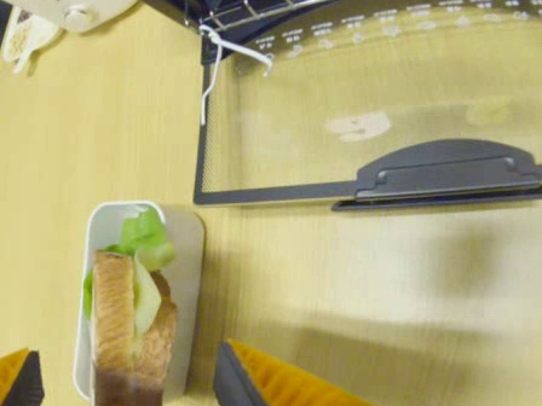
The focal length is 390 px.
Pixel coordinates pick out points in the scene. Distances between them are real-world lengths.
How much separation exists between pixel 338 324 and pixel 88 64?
34.4 cm

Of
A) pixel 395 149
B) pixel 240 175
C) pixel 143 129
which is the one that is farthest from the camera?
pixel 143 129

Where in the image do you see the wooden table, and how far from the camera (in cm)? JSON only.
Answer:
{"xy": [431, 314], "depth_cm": 18.4}

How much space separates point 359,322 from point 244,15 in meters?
0.214

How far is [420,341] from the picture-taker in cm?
18.1

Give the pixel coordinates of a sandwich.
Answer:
(128, 337)

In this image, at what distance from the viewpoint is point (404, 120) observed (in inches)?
8.16

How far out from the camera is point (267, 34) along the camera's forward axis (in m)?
0.253

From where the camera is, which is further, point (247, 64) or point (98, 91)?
point (98, 91)

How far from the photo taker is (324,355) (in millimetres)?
200

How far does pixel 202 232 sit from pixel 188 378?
0.111 meters

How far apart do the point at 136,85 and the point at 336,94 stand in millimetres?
175

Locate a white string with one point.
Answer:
[220, 47]

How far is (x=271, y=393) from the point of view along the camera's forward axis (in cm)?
10.9

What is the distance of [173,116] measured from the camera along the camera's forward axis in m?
0.278

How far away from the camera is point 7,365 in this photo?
10.0 centimetres

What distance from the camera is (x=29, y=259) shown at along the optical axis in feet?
1.063

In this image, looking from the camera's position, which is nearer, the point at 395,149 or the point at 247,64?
the point at 395,149

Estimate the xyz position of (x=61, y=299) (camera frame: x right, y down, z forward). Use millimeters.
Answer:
(-176, 99, 293)

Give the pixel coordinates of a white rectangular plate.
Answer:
(184, 241)

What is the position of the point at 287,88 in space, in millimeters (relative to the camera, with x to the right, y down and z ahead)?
(14, -82, 242)
